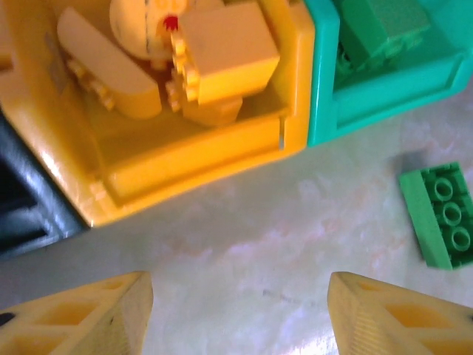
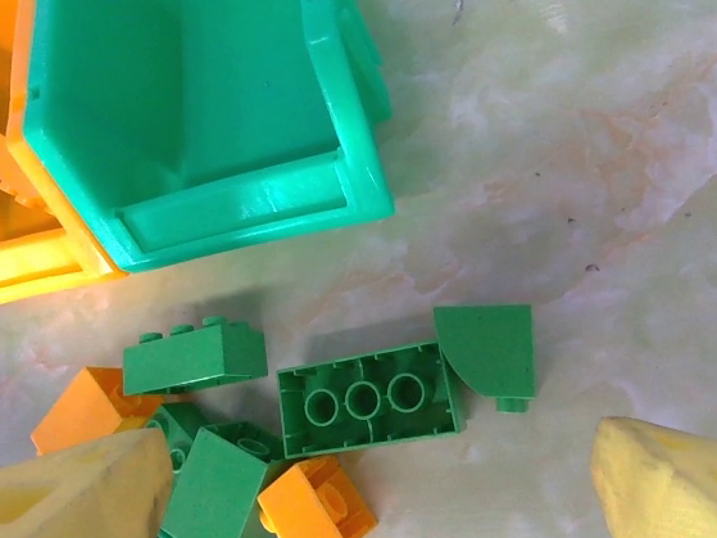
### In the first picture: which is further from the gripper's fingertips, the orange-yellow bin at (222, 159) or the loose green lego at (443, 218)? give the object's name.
the loose green lego

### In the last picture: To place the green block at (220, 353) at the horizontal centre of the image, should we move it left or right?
right

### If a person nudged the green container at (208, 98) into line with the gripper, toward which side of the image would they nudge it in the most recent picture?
right

